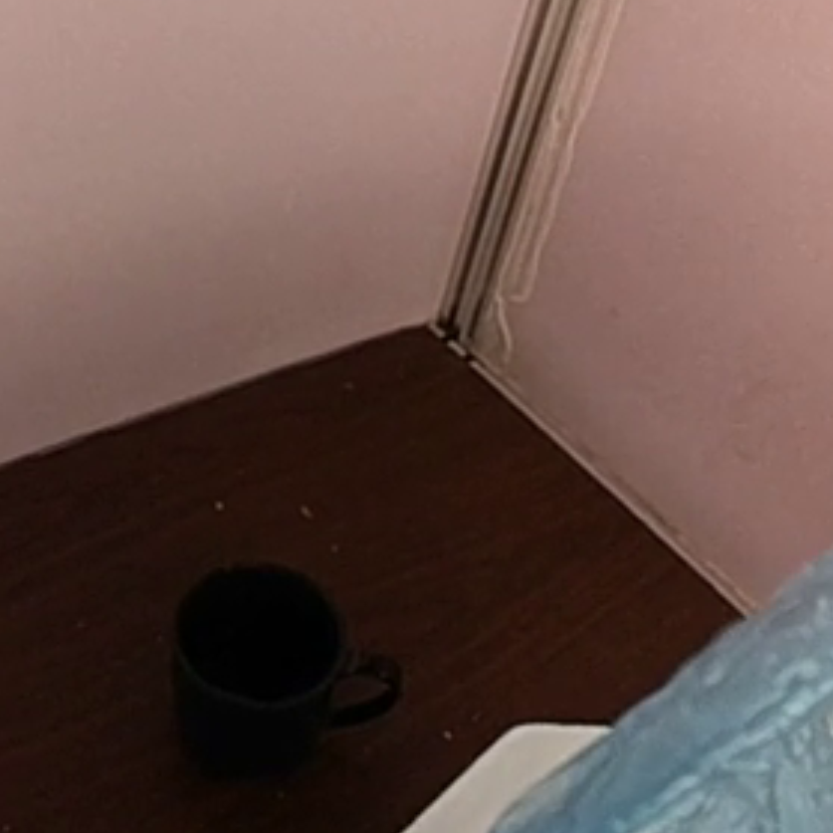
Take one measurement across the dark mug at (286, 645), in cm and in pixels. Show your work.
Real span ≈ 10.5 cm
Edge pixels: (286, 568), (286, 765)
Span in pixels = 765 - 568 = 197 px
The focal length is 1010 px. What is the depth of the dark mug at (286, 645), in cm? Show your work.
Depth = focal length · real span / span in pixels = 1010 · 10.5 / 197 = 53.8 cm
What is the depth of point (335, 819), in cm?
51.7
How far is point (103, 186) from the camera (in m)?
0.569
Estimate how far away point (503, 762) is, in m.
0.243
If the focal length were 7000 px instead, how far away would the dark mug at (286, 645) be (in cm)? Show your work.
Depth = focal length · real span / span in pixels = 7000 · 10.5 / 197 = 373.1 cm
